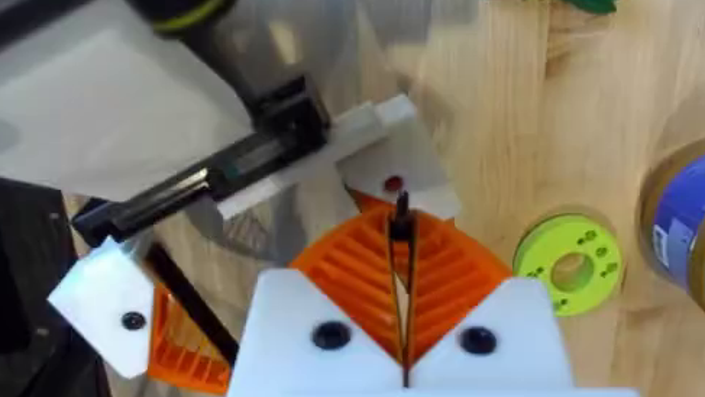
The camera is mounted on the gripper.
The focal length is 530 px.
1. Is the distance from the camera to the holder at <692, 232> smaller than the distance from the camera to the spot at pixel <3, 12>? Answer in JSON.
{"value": false}
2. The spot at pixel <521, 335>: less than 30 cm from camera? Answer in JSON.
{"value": true}
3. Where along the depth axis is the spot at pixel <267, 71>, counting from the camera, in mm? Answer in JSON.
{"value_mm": 380}
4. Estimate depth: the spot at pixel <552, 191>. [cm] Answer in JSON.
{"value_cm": 41.9}
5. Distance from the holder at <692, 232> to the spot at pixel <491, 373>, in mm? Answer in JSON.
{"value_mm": 298}
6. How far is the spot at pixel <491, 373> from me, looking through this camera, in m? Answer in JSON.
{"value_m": 0.130}
